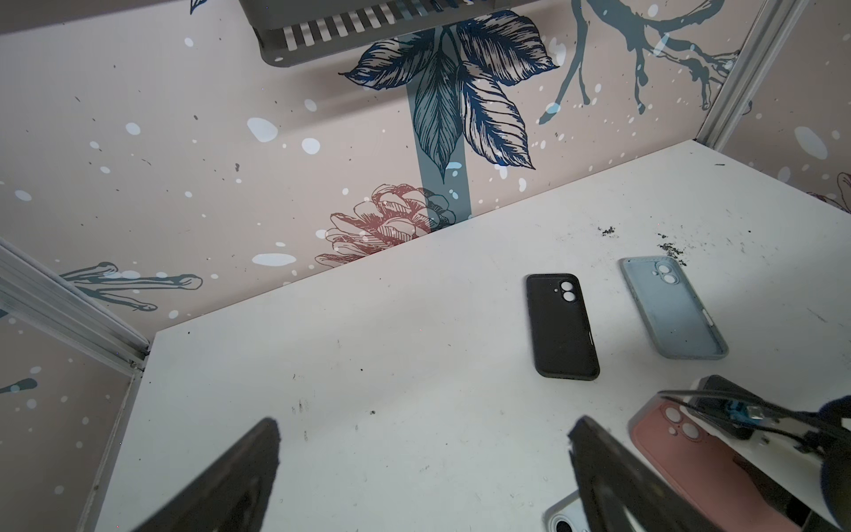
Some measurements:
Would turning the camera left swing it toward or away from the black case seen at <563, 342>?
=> away from
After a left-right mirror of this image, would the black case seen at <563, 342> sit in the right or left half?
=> left
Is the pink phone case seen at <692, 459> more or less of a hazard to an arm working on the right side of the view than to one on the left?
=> more
